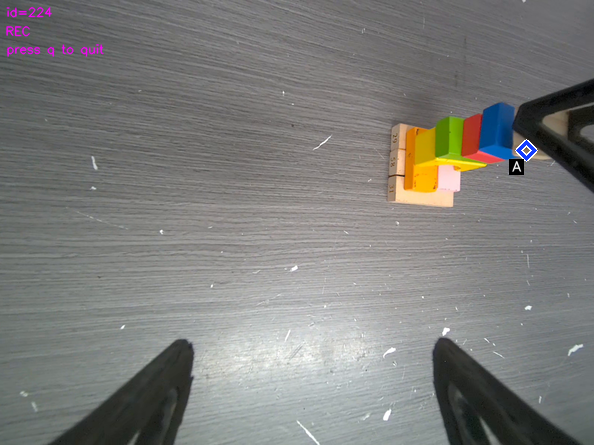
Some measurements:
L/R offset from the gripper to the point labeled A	14.8 cm to the right.
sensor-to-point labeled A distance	16.7 cm.
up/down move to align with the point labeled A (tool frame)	4.7 cm up.
